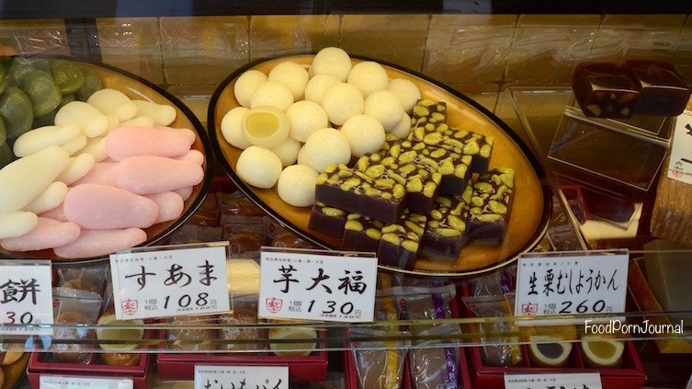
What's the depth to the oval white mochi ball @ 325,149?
The camera is 735 mm from the oval white mochi ball @ 325,149.
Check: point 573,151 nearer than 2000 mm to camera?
yes
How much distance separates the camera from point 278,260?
About 640 mm.
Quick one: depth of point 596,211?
779 mm.
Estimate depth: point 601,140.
Maybe 834 mm.
